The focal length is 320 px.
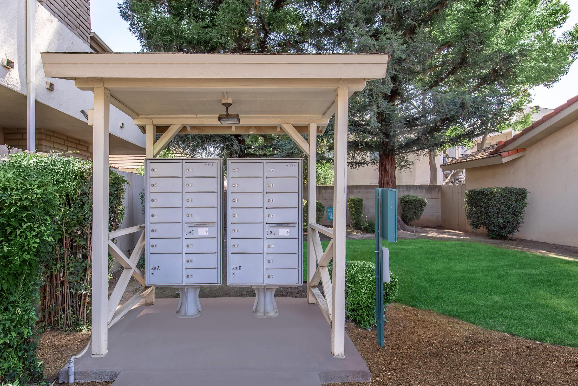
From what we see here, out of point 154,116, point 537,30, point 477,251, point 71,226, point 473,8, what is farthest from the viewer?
point 537,30

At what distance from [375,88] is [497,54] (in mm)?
3475

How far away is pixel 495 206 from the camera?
29.2 feet

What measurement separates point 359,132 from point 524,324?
6.13m

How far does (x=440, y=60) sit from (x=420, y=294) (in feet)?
25.5

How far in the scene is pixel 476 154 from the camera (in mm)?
11516

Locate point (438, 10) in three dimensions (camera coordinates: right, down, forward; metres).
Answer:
(4.00, -4.87, 8.68)

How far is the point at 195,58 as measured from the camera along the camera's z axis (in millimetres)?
2645

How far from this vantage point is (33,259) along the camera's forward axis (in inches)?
87.5

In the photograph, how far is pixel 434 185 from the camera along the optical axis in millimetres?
12188

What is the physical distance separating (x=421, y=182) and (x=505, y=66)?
1341 centimetres

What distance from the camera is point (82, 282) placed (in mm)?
3551

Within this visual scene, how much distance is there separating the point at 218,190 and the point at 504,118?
8.49 m

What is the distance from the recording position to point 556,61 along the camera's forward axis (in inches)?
410

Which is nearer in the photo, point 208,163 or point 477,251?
point 208,163

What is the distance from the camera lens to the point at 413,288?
16.3 ft

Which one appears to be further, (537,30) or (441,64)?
(537,30)

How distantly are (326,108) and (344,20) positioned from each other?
20.1ft

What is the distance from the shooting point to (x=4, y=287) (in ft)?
6.92

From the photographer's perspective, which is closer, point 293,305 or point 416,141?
point 293,305

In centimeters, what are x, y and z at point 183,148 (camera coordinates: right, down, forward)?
(-302, -128, 927)

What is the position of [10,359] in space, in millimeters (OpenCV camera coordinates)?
(-1887, 1124, 2193)

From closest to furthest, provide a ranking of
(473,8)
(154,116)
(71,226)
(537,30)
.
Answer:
1. (71,226)
2. (154,116)
3. (473,8)
4. (537,30)
